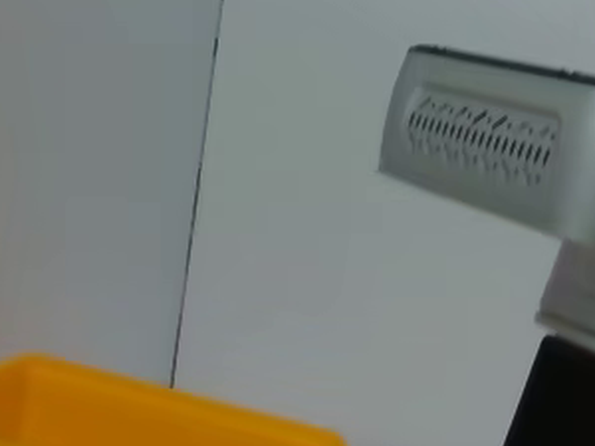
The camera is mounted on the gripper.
[request] Check whether the distance from the camera to the spot at (318, 437) is below 20 inches. True or false?
[reply] False
[request] What's the camera depth reading for the spot at (312, 377)? No need to be exact.
[reply] 38 inches
[request] How far is the spot at (369, 139) from where the picture was taken? No need to be exact.
[reply] 37 inches
[request] The spot at (282, 78) closer than 60 inches to the lens? True or false?
[reply] True
[request] Estimate depth: the spot at (417, 42). No need to be exact.
[reply] 36 inches
[request] Please report the distance between the lens and the spot at (256, 355). No need to be exact.
[reply] 38 inches
[request] So how far away from us is the spot at (237, 217) in this picture? No need to be exact.
[reply] 38 inches
